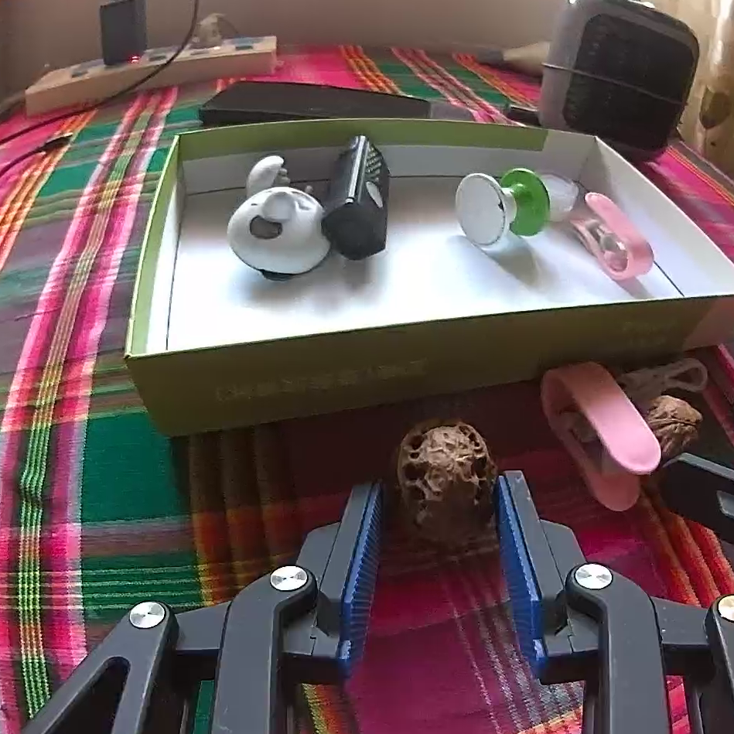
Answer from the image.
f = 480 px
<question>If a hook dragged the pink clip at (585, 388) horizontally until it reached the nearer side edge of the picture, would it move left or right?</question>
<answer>right</answer>
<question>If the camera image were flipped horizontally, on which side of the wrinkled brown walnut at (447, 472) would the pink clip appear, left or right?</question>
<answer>left</answer>
